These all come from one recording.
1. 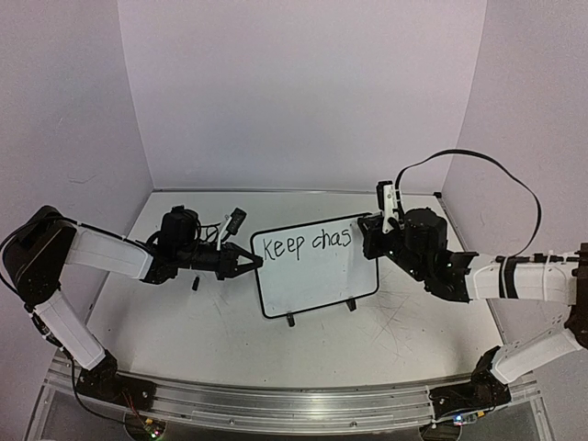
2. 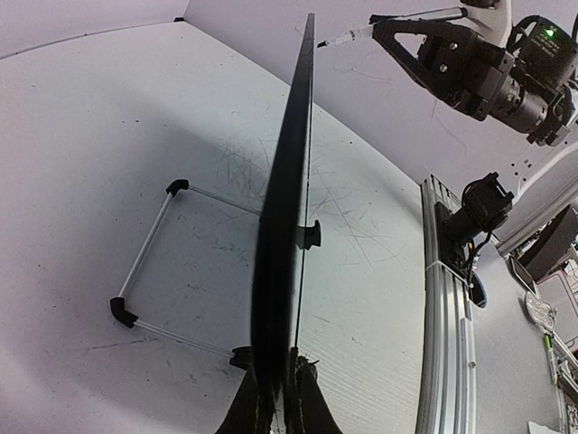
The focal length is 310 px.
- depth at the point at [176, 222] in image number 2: 28.4 centimetres
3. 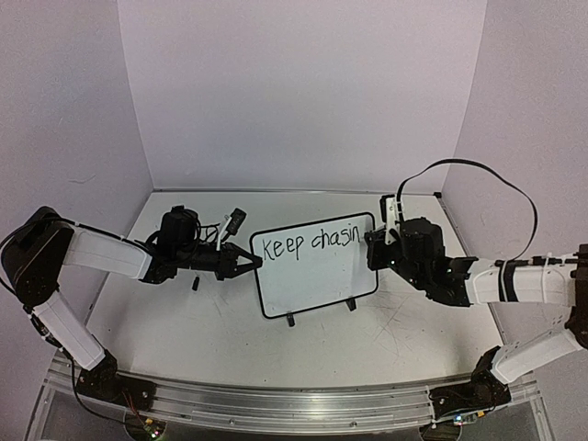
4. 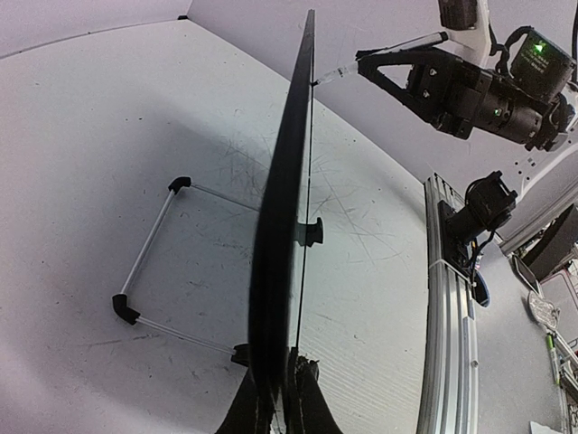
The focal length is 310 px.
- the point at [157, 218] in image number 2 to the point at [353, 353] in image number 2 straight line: 23.7 centimetres
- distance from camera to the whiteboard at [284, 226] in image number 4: 5.4 centimetres
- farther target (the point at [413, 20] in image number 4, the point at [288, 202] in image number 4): The point at [413, 20] in image number 4
